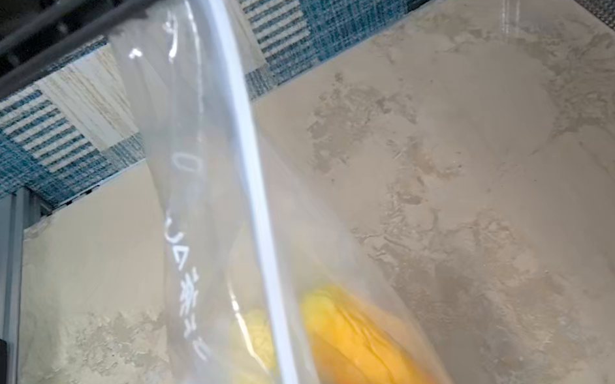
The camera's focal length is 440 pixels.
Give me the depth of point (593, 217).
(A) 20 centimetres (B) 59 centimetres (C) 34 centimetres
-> (C) 34 centimetres
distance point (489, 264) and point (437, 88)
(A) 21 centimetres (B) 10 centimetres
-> (A) 21 centimetres
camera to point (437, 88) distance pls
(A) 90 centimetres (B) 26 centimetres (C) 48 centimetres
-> (C) 48 centimetres
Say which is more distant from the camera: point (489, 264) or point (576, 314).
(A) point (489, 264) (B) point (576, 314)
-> (A) point (489, 264)
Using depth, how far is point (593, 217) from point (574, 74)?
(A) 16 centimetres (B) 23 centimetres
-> (A) 16 centimetres
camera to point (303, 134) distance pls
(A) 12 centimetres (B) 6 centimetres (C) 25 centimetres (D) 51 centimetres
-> (D) 51 centimetres
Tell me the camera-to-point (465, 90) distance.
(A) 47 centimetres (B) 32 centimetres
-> (A) 47 centimetres
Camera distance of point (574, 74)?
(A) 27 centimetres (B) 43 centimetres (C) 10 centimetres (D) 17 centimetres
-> (B) 43 centimetres
